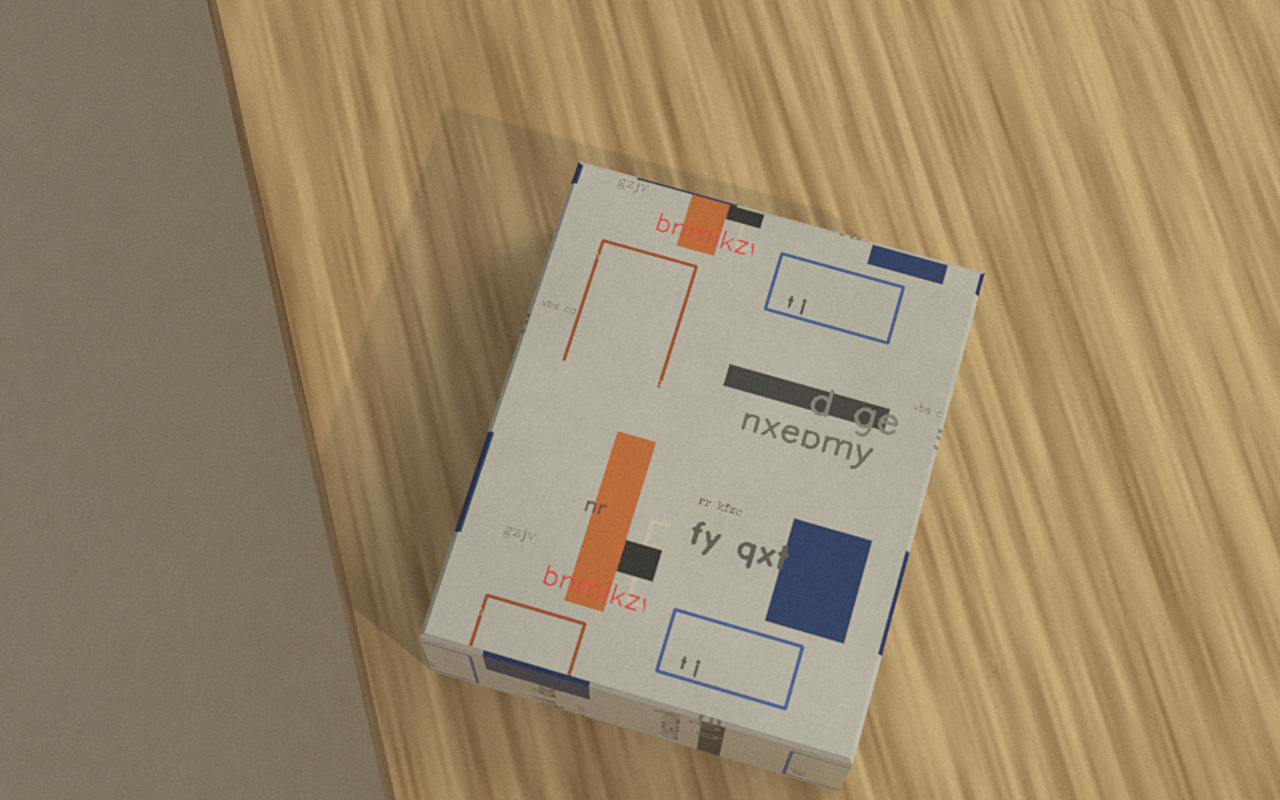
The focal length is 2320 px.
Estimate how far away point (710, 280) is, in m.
0.411
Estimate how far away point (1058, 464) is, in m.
0.431
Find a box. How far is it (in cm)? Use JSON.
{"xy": [704, 475], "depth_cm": 39.9}
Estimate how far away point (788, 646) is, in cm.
39.0
